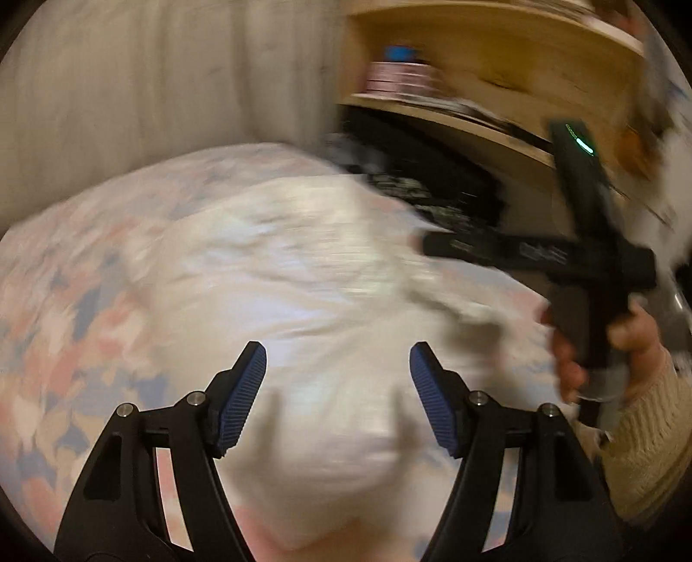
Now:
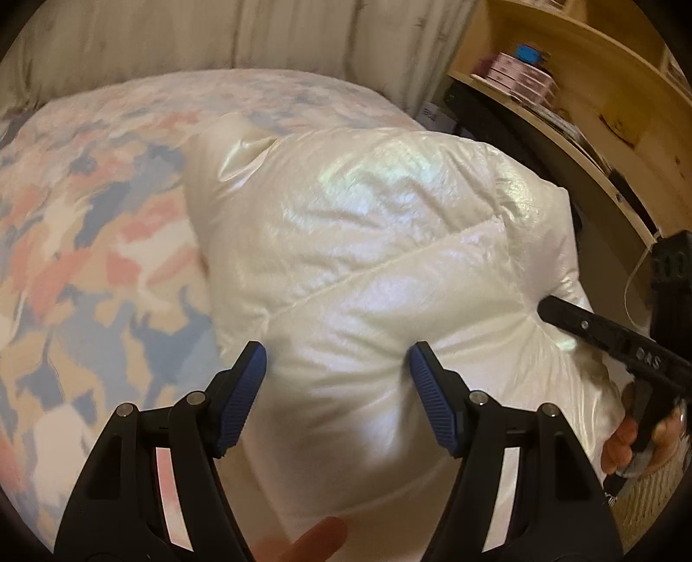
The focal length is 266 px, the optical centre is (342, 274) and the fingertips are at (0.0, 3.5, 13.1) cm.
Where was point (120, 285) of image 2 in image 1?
[112, 358]
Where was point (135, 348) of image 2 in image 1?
[131, 394]
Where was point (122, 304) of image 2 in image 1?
[116, 370]
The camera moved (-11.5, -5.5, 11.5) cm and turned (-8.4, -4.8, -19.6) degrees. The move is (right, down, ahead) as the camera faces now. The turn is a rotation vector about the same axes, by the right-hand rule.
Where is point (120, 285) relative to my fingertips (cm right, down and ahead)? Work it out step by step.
Match in image 1: (112, 358)
Lens distortion: too large to triangulate
Depth: about 21.3 cm
Right of the camera: about -24.1 cm
Down from the camera: about 1.2 cm
Offset = (right, down, depth) - fingertips = (-24.1, 1.2, 21.3) - (0.0, 3.5, 13.1) = (-24.1, -2.3, 8.2) cm
Between the fingers? no
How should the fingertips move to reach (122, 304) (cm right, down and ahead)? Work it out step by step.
Match in image 1: (116, 370)
Lens distortion: too large to triangulate
Depth: about 20.3 cm
Right of the camera: about -22.8 cm
Down from the camera: about 3.1 cm
Offset = (right, down, depth) - fingertips = (-22.8, 3.1, 20.3) - (0.0, 3.5, 13.1) = (-22.8, -0.4, 7.2) cm
Between the fingers? no
